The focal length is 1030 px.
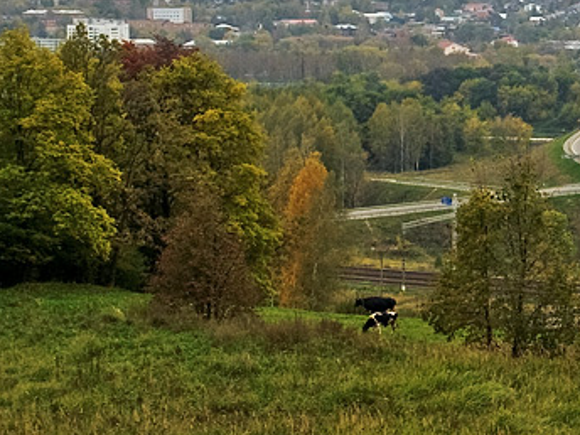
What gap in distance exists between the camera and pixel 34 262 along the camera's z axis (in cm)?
3024

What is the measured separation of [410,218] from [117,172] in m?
31.7

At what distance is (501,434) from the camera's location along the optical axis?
12652mm

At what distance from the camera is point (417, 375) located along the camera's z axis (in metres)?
16.1

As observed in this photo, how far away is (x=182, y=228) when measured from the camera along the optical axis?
23354 millimetres

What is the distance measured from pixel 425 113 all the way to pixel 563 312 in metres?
61.1

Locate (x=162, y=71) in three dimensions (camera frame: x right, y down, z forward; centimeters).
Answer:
(-402, -468, 3369)

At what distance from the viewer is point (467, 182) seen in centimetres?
6081

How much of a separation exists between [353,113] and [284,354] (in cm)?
6184

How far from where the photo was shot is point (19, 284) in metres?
29.4

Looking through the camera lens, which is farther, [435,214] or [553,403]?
[435,214]

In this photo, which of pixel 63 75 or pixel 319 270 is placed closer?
pixel 63 75

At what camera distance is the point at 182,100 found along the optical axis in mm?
33973

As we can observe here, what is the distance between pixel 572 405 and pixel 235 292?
10.1m

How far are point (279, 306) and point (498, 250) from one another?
682 inches

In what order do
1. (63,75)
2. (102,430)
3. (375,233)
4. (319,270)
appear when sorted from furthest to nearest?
(375,233), (319,270), (63,75), (102,430)

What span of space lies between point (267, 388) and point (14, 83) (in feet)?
57.1

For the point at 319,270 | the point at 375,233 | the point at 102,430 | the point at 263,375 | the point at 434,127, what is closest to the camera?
the point at 102,430

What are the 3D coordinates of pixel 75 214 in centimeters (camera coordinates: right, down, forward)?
(-591, -7, 2944)

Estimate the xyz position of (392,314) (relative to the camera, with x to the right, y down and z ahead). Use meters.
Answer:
(3.12, 2.95, 31.15)

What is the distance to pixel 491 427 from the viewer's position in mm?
13058

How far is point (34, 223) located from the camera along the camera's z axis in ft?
97.4
